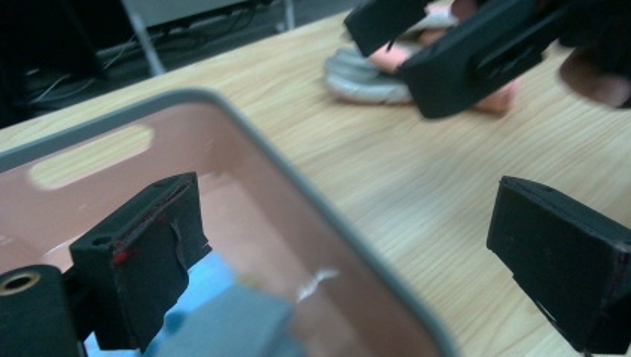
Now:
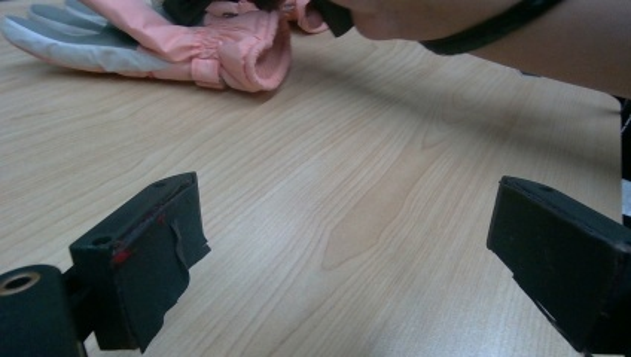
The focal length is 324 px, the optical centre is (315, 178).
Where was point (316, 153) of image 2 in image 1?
[555, 174]
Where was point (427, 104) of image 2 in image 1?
out of view
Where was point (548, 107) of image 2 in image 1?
out of view
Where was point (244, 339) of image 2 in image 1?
hidden
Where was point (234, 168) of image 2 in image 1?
[495, 179]
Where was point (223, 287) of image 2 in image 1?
hidden
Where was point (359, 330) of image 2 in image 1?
hidden
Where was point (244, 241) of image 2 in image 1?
hidden
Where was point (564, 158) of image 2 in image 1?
out of view
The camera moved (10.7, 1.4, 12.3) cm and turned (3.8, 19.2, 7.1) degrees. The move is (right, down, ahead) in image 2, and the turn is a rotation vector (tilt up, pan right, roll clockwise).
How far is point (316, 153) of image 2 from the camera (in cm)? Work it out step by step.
In image 1: (555, 174)
Lens distortion: small
With the camera's turn undone = (555, 174) rotated by (-3.8, -19.2, -7.1) degrees = (415, 176)
Disparity in x = 415 − 316 = 99 px
Pixels from centre = 415 − 315 = 100 px
Depth = (focal length × move right − pixels from centre × move ahead) ÷ disparity = (324 × 10.7 − 100 × 12.3) ÷ 99 = (3466.8 − 1230) ÷ 99 = 2236.8 ÷ 99 = 22.6 cm
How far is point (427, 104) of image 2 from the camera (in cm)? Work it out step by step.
In image 1: out of view, so can't triangulate
Estimated depth ≈ 28.3 cm
